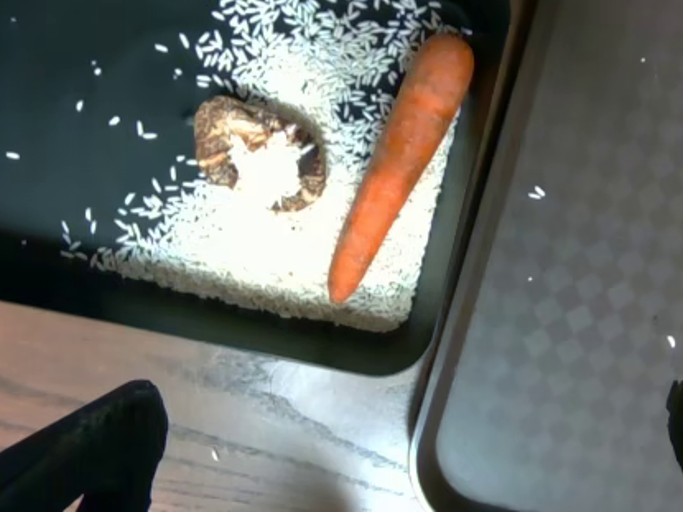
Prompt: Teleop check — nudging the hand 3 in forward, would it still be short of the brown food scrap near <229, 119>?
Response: yes

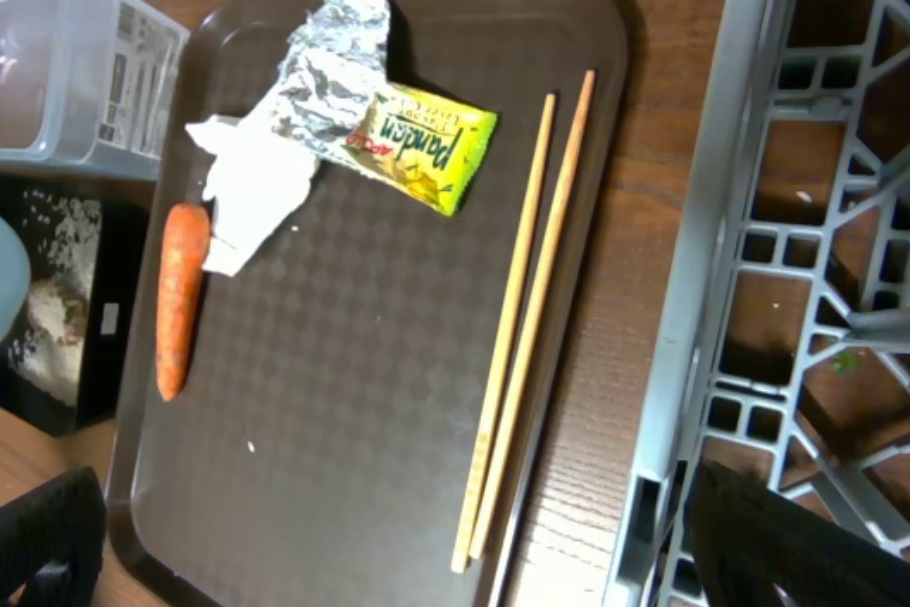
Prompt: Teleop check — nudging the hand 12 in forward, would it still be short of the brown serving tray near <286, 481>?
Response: no

